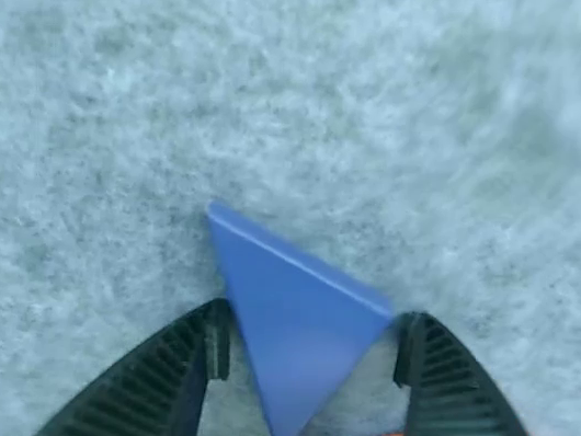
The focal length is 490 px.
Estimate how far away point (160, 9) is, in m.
0.095
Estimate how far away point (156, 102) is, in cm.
10.1
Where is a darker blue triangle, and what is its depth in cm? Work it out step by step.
Position in the image: (296, 316)
Endpoints: (240, 328), (371, 288)
Apparent size = √((371 − 240)² + (328 − 288)²) = 137 px
Physical size ≈ 3.0 cm
Depth = focal length × physical size ÷ apparent size = 490 × 3.0 ÷ 137 = 10.7 cm
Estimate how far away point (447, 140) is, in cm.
10.1
